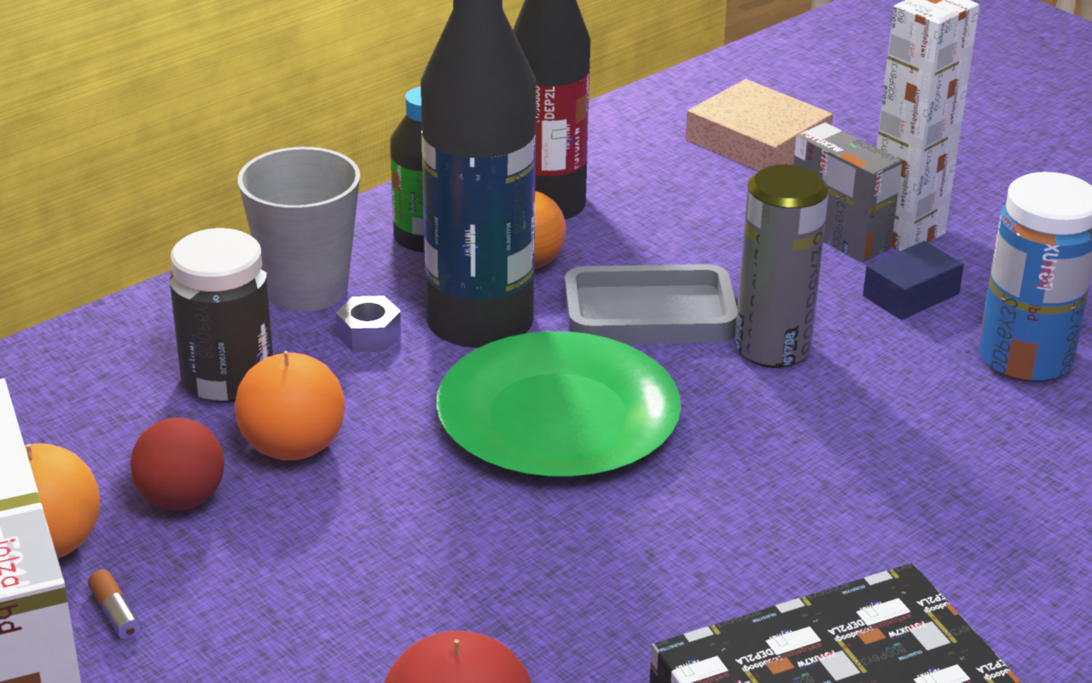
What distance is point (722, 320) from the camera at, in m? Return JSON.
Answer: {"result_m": 1.36}
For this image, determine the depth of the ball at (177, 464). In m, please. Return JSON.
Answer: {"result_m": 1.18}
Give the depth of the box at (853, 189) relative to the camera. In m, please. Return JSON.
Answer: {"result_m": 1.44}
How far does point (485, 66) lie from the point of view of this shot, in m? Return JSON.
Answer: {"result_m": 1.25}
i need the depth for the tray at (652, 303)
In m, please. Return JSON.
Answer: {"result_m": 1.40}
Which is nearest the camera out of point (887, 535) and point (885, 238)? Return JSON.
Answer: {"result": "point (887, 535)"}
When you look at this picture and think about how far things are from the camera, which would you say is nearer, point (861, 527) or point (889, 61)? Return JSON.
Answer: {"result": "point (861, 527)"}
